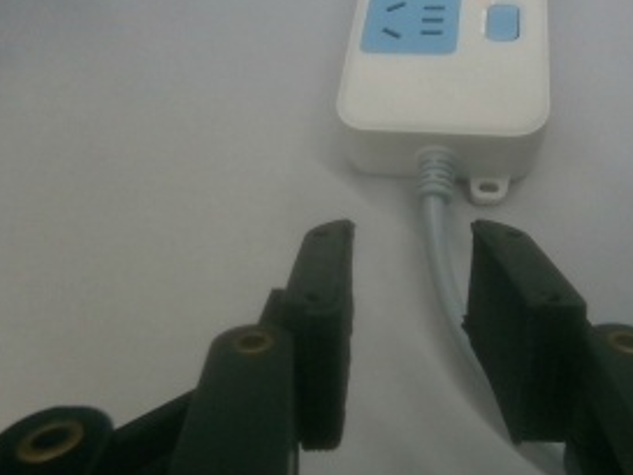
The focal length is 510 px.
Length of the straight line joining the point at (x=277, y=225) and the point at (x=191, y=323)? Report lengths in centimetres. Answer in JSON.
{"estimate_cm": 4.5}
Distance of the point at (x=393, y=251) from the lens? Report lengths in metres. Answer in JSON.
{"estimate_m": 0.175}
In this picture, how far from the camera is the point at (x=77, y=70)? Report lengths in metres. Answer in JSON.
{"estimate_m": 0.245}
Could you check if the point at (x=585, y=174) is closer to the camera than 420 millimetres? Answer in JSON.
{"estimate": true}
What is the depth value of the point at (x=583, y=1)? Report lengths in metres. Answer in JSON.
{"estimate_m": 0.206}
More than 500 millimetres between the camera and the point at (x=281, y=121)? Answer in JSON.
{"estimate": false}
